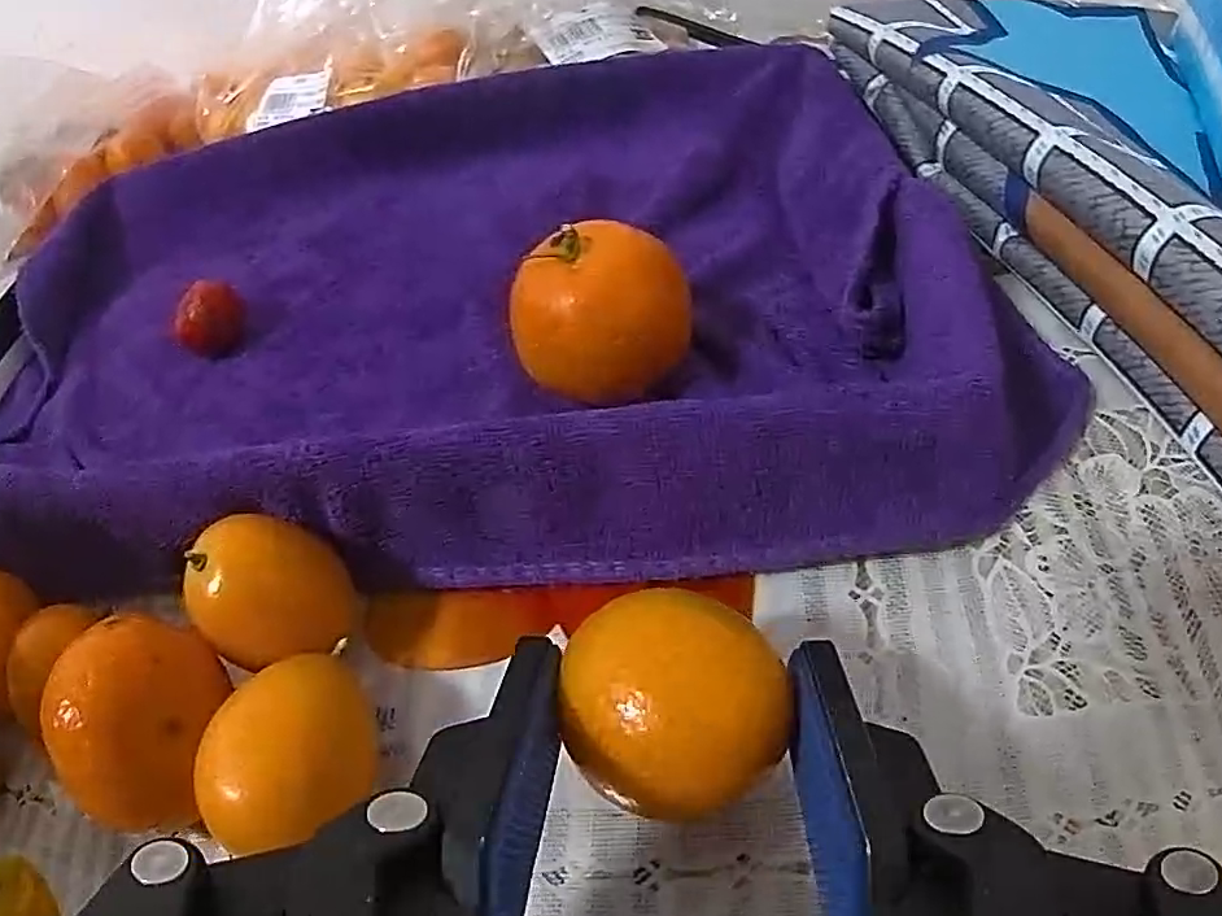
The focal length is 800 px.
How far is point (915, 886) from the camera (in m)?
0.070
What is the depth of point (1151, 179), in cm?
16.4
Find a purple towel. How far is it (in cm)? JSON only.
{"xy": [858, 398], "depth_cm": 13.8}
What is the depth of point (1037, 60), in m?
0.235
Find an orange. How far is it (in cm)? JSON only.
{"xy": [671, 690], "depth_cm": 10.0}
